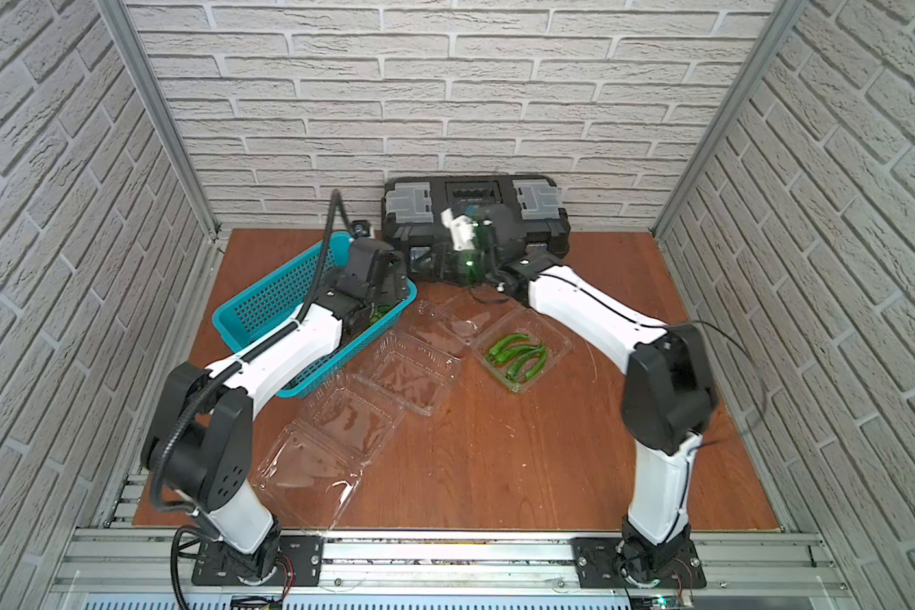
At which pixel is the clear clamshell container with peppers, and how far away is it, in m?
(323, 452), 0.834 m
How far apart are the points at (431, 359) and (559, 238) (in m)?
0.38
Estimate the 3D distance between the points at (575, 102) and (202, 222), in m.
0.95
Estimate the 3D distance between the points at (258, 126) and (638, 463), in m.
0.97
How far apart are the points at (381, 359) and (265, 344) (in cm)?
47.5
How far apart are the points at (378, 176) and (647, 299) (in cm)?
70.8
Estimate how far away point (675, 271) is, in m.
1.22
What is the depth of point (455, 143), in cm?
108.4
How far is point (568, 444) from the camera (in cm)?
88.6
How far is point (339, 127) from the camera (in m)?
1.05
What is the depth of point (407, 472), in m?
0.85
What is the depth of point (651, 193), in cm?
118.5
